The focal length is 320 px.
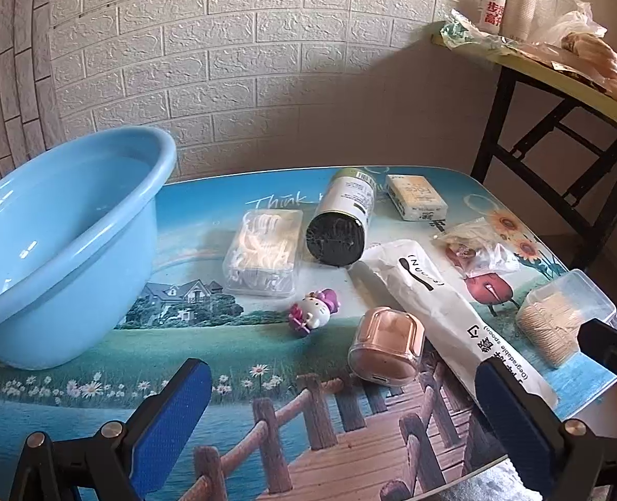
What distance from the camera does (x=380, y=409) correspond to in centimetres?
15.9

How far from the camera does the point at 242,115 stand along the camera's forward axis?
66.9cm

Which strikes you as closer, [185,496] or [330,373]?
[185,496]

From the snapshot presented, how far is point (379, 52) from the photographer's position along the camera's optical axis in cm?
60.8

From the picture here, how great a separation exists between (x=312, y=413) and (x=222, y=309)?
98 millimetres

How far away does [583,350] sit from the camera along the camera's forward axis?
108mm

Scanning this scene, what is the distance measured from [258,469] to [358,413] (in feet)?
0.208

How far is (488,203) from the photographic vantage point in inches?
13.89

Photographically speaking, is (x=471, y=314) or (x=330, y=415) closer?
(x=330, y=415)

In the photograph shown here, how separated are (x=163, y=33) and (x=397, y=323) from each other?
0.704m

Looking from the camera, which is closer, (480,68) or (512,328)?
(512,328)

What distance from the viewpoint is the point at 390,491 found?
12.1 cm

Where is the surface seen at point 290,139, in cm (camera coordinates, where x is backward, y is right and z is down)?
(-72.7, -4.6, -26.4)

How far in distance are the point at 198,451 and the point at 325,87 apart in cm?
70.7

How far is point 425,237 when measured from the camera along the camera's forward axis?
0.288m

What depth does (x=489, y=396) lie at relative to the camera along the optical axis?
0.085m

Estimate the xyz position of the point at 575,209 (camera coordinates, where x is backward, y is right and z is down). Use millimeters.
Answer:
(-441, 499, -88)

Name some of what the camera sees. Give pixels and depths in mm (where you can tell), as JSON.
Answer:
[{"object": "toothpick box", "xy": [564, 316], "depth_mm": 188}, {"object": "snack bag", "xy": [478, 249], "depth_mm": 255}, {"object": "soap box", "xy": [416, 196], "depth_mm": 304}, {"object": "empty light-blue basin", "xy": [50, 249]}, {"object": "yellow folding table", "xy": [601, 99]}, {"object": "white spoon packet", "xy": [453, 316], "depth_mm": 187}]
